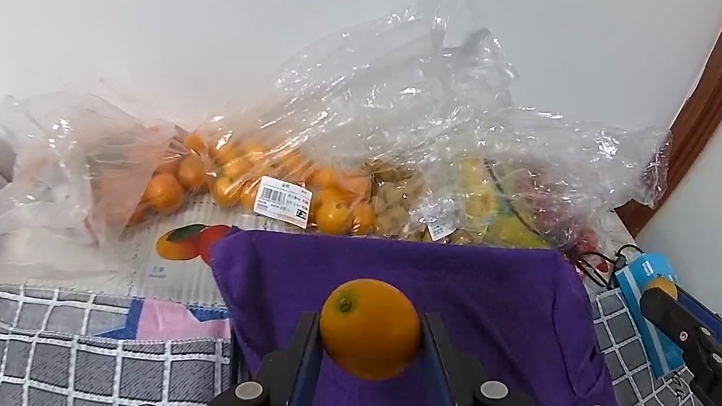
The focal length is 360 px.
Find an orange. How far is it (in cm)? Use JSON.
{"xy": [370, 327], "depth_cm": 10.2}
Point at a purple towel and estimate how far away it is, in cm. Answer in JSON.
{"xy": [516, 309], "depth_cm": 33.7}
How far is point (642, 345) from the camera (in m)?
0.328
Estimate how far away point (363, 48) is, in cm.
26.4
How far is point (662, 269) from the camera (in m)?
0.347
